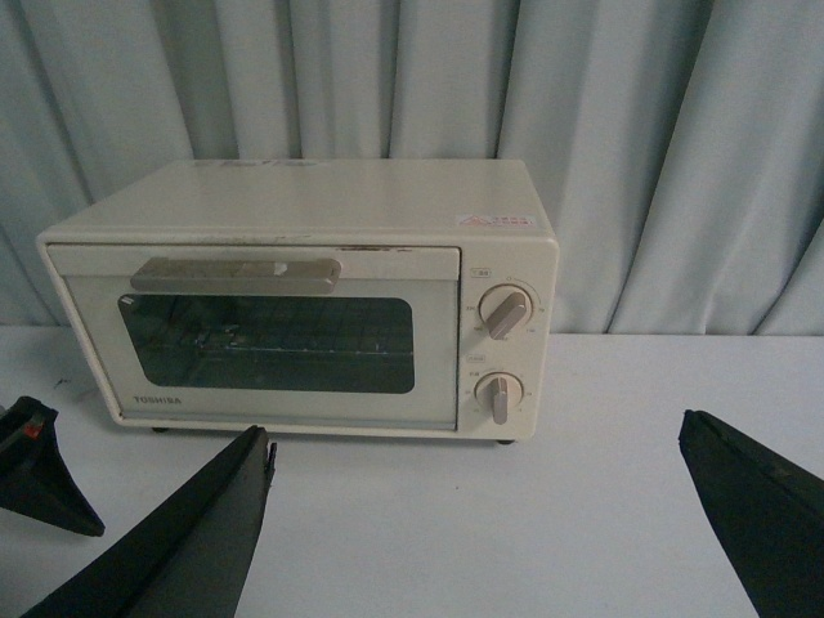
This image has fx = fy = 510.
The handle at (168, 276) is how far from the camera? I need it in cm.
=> Close to 33 centimetres.
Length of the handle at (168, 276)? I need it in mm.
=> 135 millimetres end to end.
